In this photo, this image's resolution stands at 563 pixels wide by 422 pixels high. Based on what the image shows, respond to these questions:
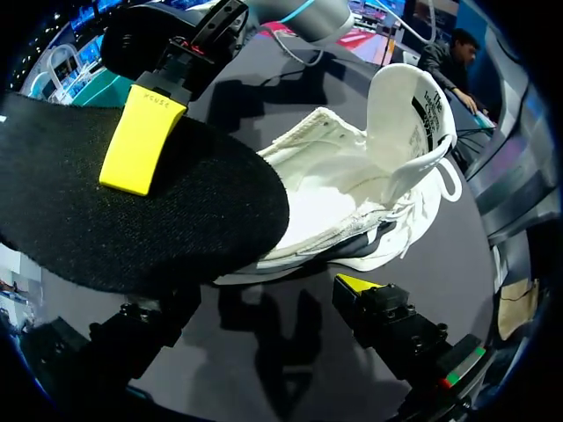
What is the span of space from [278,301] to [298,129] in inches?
5.97

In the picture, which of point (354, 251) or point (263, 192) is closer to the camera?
point (263, 192)

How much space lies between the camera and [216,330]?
0.503 feet

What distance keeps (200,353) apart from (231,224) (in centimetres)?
16.6

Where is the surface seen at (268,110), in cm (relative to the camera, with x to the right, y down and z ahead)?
(-1.2, -17.0, 28.3)

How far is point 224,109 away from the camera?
28.9 cm

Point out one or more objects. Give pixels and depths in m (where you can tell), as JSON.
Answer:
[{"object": "insole", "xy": [133, 219], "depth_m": 0.052}, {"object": "shoe", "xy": [352, 192]}]

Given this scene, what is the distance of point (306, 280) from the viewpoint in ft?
0.575

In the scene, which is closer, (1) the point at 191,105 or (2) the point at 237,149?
(2) the point at 237,149

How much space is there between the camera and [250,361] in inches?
5.49

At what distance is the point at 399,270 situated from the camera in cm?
17.3

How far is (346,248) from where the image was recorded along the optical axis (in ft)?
0.387

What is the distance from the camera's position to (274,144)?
0.120 meters

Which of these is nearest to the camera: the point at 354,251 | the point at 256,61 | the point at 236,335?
the point at 354,251

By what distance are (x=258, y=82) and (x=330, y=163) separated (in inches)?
12.50

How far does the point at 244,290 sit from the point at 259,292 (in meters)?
0.015

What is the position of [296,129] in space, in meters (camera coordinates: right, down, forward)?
(0.013, -0.051, 0.110)

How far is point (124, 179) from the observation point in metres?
0.048
